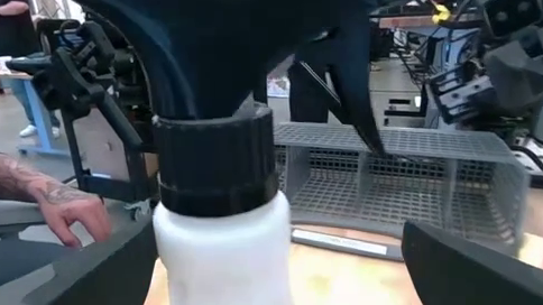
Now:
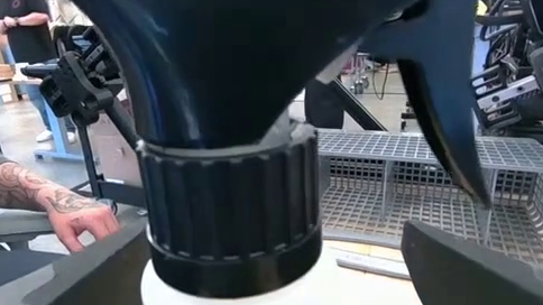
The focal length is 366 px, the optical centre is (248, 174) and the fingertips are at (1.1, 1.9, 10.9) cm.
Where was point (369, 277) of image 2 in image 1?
[344, 256]
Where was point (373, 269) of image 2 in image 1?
[348, 249]
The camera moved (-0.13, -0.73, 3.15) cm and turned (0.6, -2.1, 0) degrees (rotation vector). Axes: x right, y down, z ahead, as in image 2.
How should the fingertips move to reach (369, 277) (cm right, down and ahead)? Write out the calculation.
In image 1: (344, 256)
Lens distortion: small
With the camera's turn undone = (344, 256) rotated by (-0.6, 2.1, 0) degrees = (359, 261)
Shift in y = 261 - 277 = -16 px
Pixels from centre = 261 - 174 = 87 px
Depth = (focal length × move down - pixels from centre × move ahead) / shift = (366 × (-0.73) - 87 × 3.15) / (-16) = (-267.18 - 274.05) / (-16) = -541.23 / (-16) = 33.8 cm
Right of the camera ≈ 11.3 cm
Down from the camera ≈ 9.6 cm
Offset = (right, down, depth) - fingertips = (11.3, 9.6, 33.8) - (1.1, 1.9, 10.9) = (10.2, 7.7, 22.9) cm
Is that point where the fingertips would close? no
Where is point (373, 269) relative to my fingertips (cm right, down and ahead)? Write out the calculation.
In image 1: (348, 249)
Lens distortion: small
With the camera's turn undone = (348, 249) rotated by (-0.6, 2.1, 0) degrees = (363, 254)
Shift in y = 254 - 269 = -15 px
Pixels from centre = 254 - 174 = 80 px
Depth = (focal length × move down - pixels from centre × move ahead) / shift = (366 × (-0.73) - 80 × 3.15) / (-15) = (-267.18 - 252) / (-15) = -519.18 / (-15) = 34.6 cm
Right of the camera = (x - centre x) × depth / focal length = (373 - 248) × 34.6 / 366 = 11.8 cm
Down from the camera = (y - centre y) × depth / focal length = (269 - 174) × 34.6 / 366 = 9.0 cm
Offset = (right, down, depth) - fingertips = (11.8, 9.0, 34.6) - (1.1, 1.9, 10.9) = (10.7, 7.1, 23.7) cm
Is that point where the fingertips would close? no
